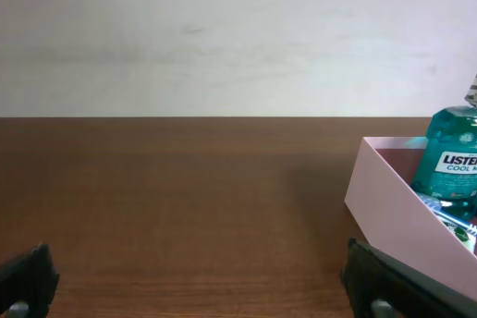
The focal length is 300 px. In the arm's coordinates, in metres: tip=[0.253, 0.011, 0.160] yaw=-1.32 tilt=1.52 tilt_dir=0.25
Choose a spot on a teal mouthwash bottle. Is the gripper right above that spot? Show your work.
Teal mouthwash bottle: pixel (458, 160)
Where the gripper would land: below the picture
Error right in the picture ≈ 0.258 m
Error up in the picture ≈ 0.190 m
Picture right, in the arm's axes = (cos(yaw), sin(yaw)) = (cos(-1.32), sin(-1.32)) = (0.248, -0.969)
Picture up, in the arm's axes = (-sin(yaw), cos(yaw)) = (0.969, 0.248)
Move = error right * picture right + error up * picture up = 0.258 * (0.248, -0.969) + 0.190 * (0.969, 0.248) = (0.248, -0.203) m
New position = tip + move = (0.253, 0.011) + (0.248, -0.203) = (0.501, -0.192) m
Distance to move = sqrt(0.248^2 + (-0.203)^2) = 0.320 m
Lined up (within 0.02 m)? 0.320 >= 0.02, so no
